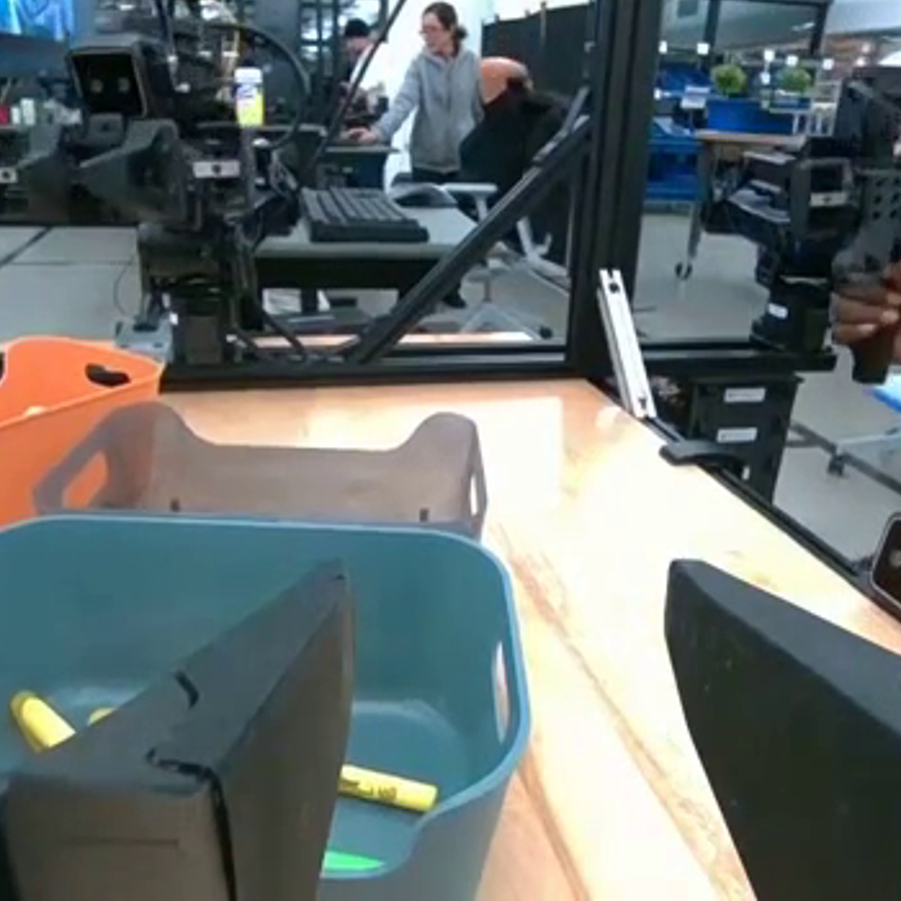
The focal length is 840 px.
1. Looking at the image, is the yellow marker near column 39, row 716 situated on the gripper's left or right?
The answer is left.
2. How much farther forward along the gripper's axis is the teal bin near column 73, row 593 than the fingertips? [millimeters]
About 199 mm along the axis.
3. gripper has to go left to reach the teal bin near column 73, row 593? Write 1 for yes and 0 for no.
1
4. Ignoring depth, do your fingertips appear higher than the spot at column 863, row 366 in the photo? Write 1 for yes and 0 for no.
0.
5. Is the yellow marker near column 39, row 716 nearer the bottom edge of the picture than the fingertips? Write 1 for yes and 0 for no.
1.
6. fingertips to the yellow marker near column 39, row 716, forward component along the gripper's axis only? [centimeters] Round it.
The yellow marker near column 39, row 716 is 17 cm ahead.
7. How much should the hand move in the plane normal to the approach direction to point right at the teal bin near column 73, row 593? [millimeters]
Go 154 mm left and 115 mm down.
